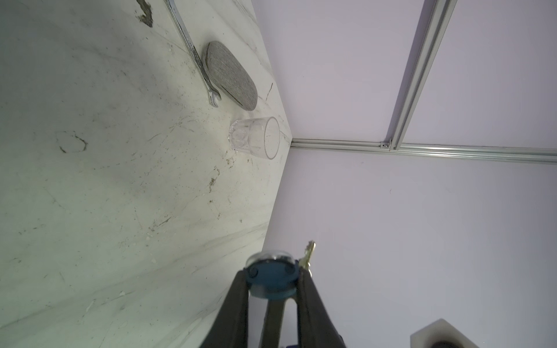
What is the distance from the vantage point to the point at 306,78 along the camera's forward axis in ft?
1.963

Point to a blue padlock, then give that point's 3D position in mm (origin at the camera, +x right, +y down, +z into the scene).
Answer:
(272, 278), at (-1, 46, 90)

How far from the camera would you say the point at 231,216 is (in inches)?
18.06

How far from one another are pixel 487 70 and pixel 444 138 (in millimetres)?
238

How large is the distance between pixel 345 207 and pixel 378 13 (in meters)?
0.518

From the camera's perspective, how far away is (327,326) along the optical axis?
0.204 feet

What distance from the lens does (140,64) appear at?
24.1 centimetres

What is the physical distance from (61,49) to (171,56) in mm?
122

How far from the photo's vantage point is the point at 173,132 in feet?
0.963

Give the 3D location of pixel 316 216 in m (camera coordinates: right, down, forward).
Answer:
(0.154, 0.154, 0.714)

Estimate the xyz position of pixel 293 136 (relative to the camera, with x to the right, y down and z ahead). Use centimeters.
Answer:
(8.6, -14.2, 86.0)

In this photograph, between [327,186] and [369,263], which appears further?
[327,186]

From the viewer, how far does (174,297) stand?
325 millimetres

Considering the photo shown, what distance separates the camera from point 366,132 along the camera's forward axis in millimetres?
724

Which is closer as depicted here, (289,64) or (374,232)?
(289,64)

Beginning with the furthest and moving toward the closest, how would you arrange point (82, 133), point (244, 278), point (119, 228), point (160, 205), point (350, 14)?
point (350, 14) → point (160, 205) → point (119, 228) → point (82, 133) → point (244, 278)

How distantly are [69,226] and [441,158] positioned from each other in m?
0.921

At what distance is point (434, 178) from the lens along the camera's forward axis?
0.654 metres
